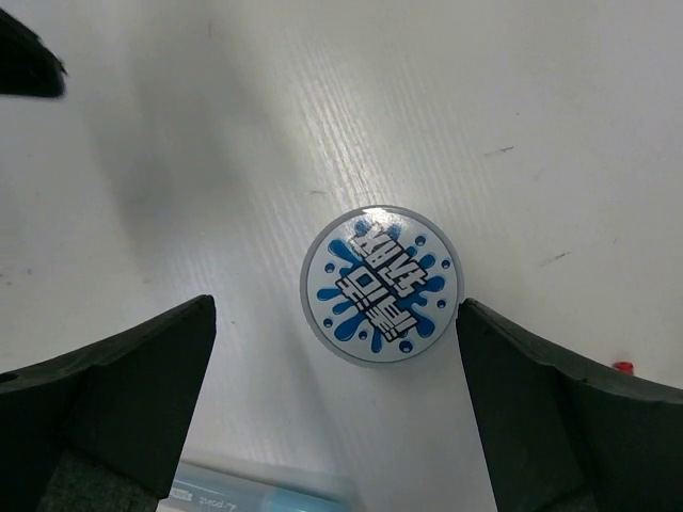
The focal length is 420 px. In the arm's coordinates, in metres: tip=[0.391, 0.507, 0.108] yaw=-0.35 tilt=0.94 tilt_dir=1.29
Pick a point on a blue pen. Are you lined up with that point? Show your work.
Blue pen: pixel (200, 490)
Spot straight below the gripper: (339, 304)
Gap right in the picture ~ -0.083 m
Gap up in the picture ~ -0.106 m
Picture right, in the arm's axes = (cos(yaw), sin(yaw)) = (cos(-0.35), sin(-0.35)) = (0.939, -0.343)
Picture up, in the arm's axes = (-sin(yaw), cos(yaw)) = (0.343, 0.939)
Move = gap right * picture right + gap up * picture up = -0.083 * (0.939, -0.343) + (-0.106) * (0.343, 0.939) = (-0.114, -0.071) m
Target = tip + move = (0.391, 0.507) + (-0.114, -0.071) = (0.277, 0.436) m
Length of the move = sqrt((-0.114)**2 + (-0.071)**2) = 0.134 m
Lined up (within 0.02 m)? 0.134 >= 0.02, so no
